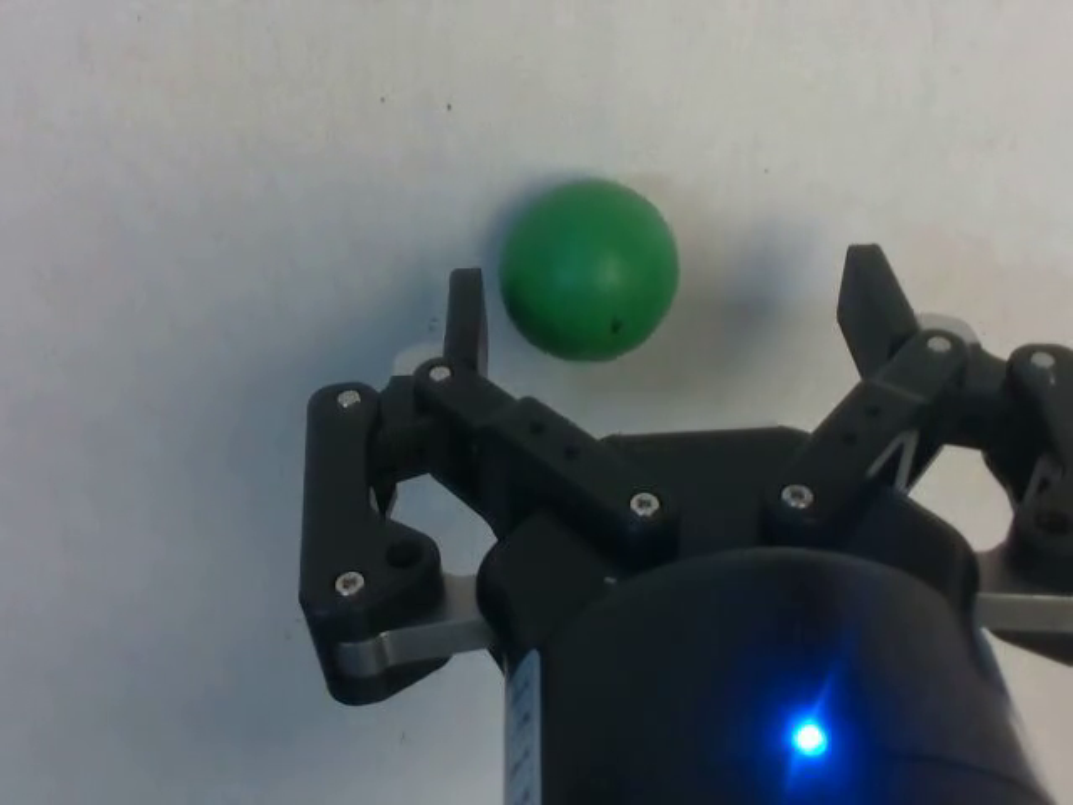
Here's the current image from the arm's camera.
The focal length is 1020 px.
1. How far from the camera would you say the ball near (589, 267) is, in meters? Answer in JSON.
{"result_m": 0.235}
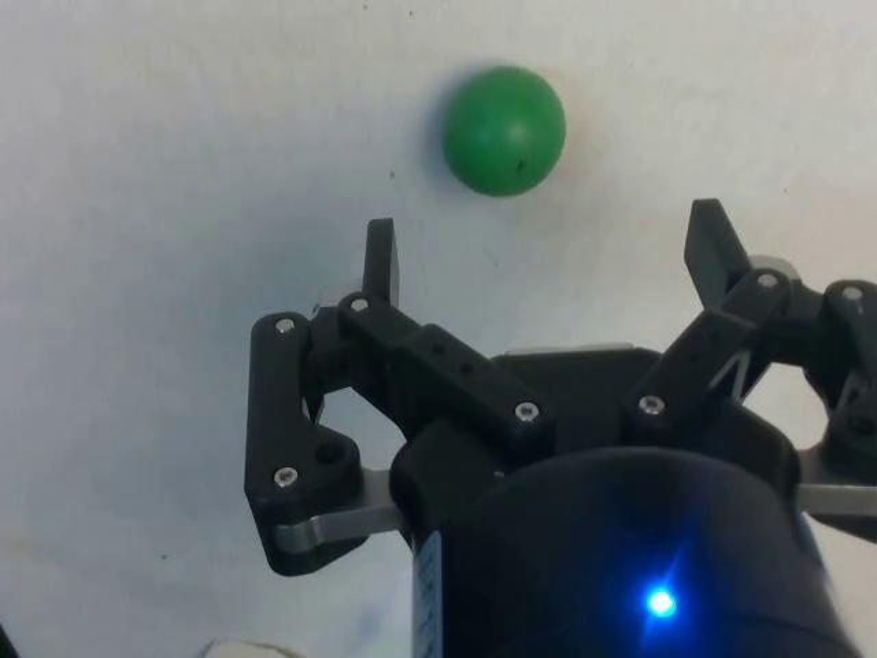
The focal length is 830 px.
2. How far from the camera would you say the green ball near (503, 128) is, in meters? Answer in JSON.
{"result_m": 0.280}
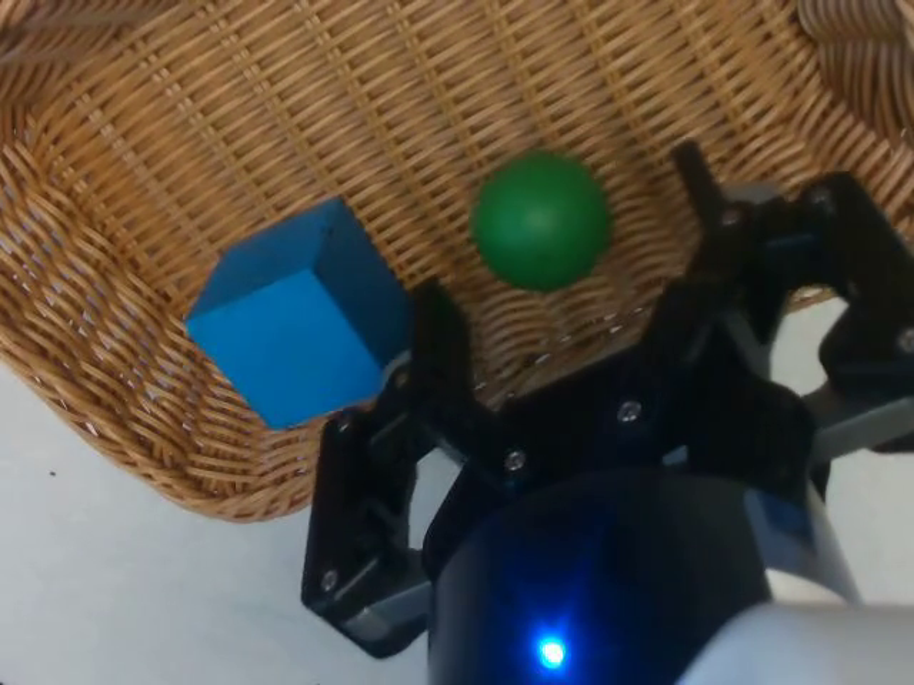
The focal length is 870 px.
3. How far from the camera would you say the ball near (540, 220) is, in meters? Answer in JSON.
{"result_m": 0.265}
